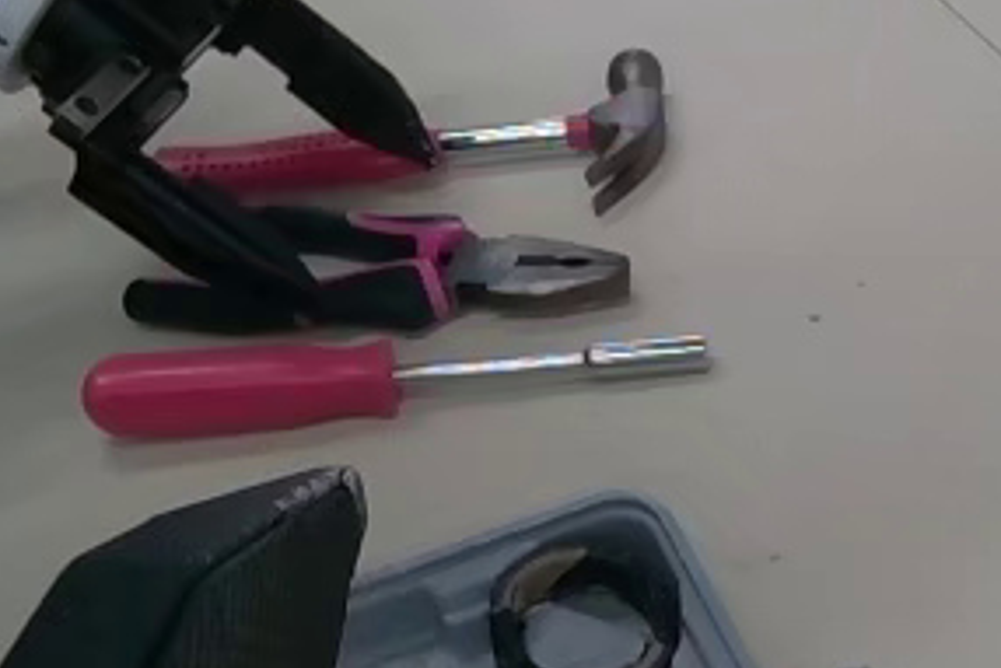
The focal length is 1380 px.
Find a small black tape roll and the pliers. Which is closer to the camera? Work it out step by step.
Small black tape roll: at (565, 568), depth ≈ 32.7 cm
Pliers: at (432, 267), depth ≈ 41.3 cm
Comparison: 32.7 < 41.3
Answer: small black tape roll
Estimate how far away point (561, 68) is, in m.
0.529
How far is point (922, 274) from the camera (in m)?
0.426
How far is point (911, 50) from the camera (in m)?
0.522
